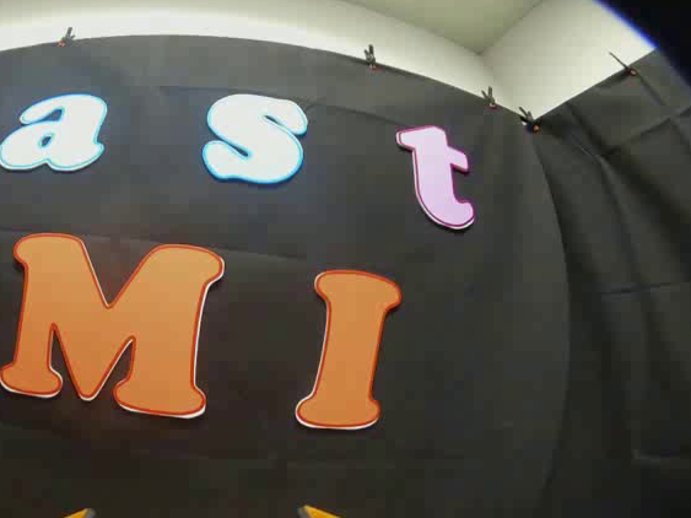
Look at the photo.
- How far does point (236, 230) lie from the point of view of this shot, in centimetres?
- 65 cm
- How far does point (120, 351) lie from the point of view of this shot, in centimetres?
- 52 cm
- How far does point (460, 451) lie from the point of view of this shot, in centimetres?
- 74 cm
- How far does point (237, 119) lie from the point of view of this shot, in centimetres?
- 72 cm
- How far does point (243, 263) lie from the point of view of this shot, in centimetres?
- 64 cm
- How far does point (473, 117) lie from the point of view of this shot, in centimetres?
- 95 cm
